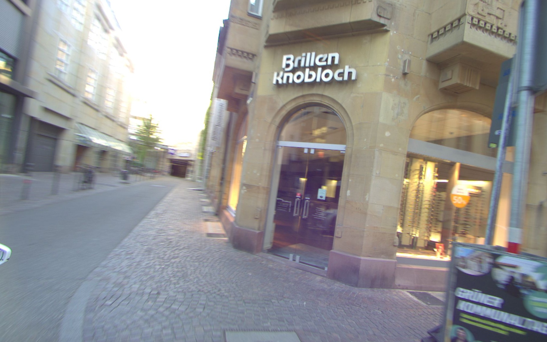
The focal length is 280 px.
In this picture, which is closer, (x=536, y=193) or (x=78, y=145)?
(x=536, y=193)

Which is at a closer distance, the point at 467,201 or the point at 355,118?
the point at 355,118

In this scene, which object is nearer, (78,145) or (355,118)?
(355,118)

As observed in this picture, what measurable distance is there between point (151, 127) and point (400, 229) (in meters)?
38.8

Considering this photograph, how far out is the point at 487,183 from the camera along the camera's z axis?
23.4 ft

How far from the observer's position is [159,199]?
1265 centimetres

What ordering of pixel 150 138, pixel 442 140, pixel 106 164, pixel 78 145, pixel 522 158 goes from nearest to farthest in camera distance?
pixel 522 158 < pixel 442 140 < pixel 78 145 < pixel 106 164 < pixel 150 138

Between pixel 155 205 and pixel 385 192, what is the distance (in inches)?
349

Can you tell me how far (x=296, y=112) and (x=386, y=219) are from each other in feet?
8.60

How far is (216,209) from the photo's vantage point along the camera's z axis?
10028mm

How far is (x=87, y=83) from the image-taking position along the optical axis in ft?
74.0

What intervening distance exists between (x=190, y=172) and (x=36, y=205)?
139 ft

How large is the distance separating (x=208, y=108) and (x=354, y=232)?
108ft

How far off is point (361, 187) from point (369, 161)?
1.45 ft

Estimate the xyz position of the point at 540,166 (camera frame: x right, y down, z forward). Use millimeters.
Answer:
(5483, -246, 5802)

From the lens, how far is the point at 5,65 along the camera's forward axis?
508 inches

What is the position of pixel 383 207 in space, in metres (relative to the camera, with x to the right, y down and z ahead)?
(1.87, 0.47, 4.80)

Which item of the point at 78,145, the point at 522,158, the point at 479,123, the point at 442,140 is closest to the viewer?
the point at 522,158

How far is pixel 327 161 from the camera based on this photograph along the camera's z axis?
63.4ft

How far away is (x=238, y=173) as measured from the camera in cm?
975

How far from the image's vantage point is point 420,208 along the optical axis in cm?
581

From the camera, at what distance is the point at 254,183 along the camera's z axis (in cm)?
585

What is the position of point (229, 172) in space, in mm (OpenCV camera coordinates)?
(-1547, -208, 9644)
